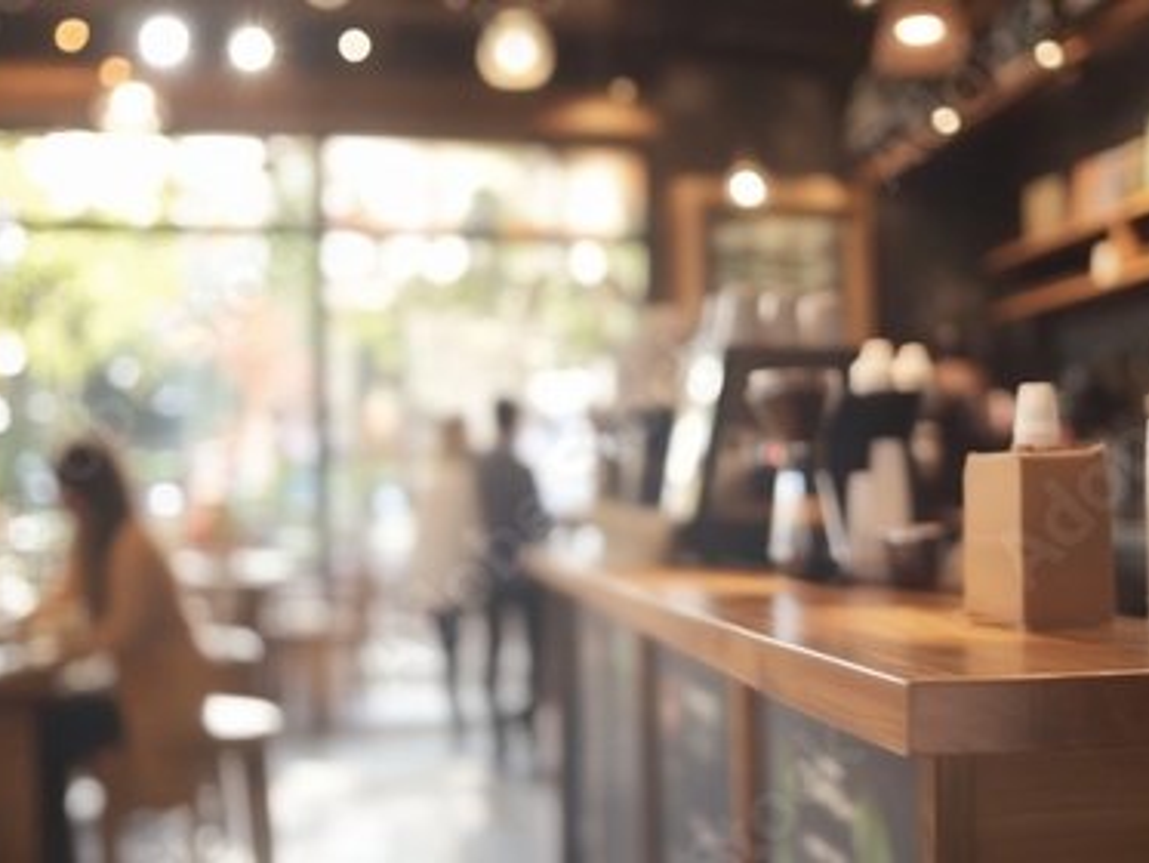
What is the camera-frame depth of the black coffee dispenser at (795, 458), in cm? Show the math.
Edges: (794, 367), (794, 575)
True size across the line of sight ≈ 32.6 cm
Size in pixels = 575 − 367 = 208 px
Focal length ≈ 1390 px
Distance = focal length × true size ÷ size in pixels = 1390 × 32.6 ÷ 208 = 217.9 cm
